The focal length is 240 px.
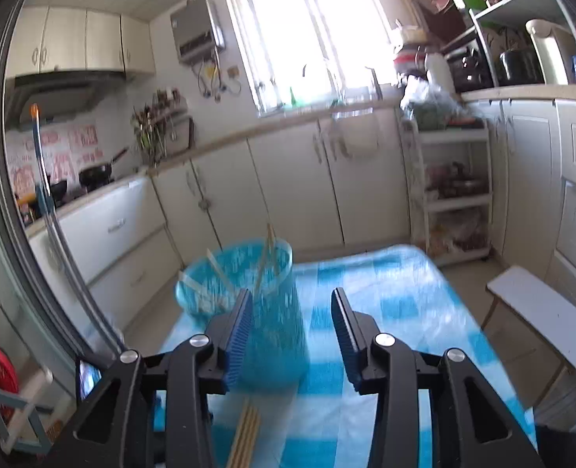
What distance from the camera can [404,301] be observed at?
1.103 feet

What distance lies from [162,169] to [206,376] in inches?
59.94

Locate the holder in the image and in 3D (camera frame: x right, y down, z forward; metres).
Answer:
(269, 326), at (-0.017, 0.086, 0.212)

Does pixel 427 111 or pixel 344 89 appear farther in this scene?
pixel 344 89

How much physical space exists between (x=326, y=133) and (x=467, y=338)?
40.37 inches

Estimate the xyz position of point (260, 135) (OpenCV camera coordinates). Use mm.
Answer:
(-140, -494, 1126)

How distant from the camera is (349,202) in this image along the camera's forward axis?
3.856 feet

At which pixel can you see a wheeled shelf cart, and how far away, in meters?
[449,193], 0.813 meters

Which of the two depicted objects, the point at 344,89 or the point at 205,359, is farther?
the point at 344,89

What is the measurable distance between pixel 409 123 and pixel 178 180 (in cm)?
125.3

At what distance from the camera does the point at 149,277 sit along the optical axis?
1282 millimetres

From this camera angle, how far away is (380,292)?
374 mm

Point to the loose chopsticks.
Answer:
[244,444]

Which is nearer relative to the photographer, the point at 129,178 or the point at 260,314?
the point at 260,314

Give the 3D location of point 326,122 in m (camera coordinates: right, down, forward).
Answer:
(0.178, -0.520, 1.031)

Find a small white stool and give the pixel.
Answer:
(544,318)

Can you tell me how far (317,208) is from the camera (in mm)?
1230

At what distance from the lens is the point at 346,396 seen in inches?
8.98

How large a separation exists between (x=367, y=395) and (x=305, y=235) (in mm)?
1108

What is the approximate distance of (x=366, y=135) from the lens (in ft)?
2.98

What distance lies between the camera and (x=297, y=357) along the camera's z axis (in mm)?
256
